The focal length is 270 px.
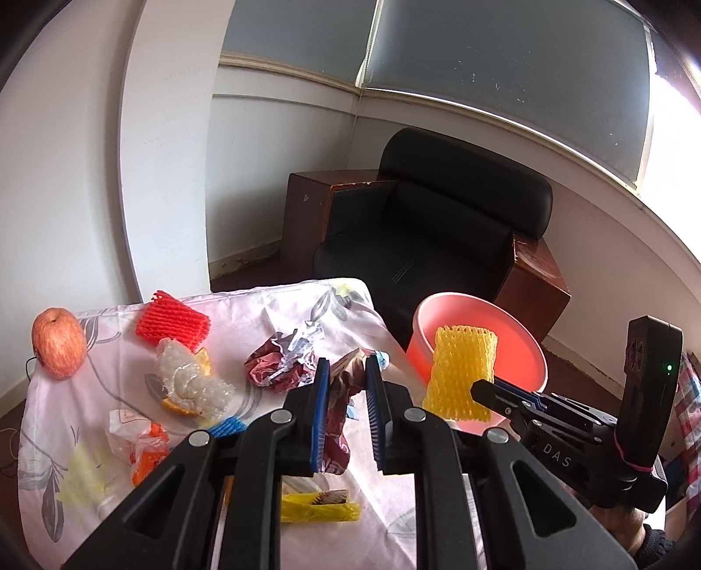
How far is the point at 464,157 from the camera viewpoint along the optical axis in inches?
39.05

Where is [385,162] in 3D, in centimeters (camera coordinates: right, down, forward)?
(17.3, -62.8, 114.2)

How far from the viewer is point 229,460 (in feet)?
0.203

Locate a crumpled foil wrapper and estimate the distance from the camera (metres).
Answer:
(285, 364), 0.266 metres

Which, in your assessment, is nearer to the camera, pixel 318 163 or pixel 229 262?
pixel 229 262

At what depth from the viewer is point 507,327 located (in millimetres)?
413

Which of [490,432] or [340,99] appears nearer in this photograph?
[490,432]

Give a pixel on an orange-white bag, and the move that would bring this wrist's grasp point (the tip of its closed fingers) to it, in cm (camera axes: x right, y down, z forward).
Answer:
[140,447], offset (-16.1, 8.1, 0.7)

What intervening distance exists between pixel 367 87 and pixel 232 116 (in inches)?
33.83

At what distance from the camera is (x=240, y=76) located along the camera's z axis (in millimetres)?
701

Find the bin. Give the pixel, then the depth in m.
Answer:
(522, 347), 0.381 m

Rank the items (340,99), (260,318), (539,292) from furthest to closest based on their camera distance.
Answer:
(340,99), (539,292), (260,318)

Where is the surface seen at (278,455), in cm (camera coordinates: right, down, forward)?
(-1.9, 4.4, 6.5)

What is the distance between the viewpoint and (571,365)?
112.4 cm

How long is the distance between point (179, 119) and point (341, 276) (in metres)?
0.676

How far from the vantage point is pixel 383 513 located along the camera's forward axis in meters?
0.178

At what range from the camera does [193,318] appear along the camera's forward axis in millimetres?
273

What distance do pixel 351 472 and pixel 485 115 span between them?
1387 millimetres

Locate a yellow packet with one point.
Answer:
[320,507]

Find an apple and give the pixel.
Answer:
(58, 342)

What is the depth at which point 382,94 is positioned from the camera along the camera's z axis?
115.9 centimetres

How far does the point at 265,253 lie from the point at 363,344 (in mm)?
1168

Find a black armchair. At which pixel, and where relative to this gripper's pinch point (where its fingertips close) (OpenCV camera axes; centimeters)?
(438, 219), offset (37.4, -35.7, 91.5)
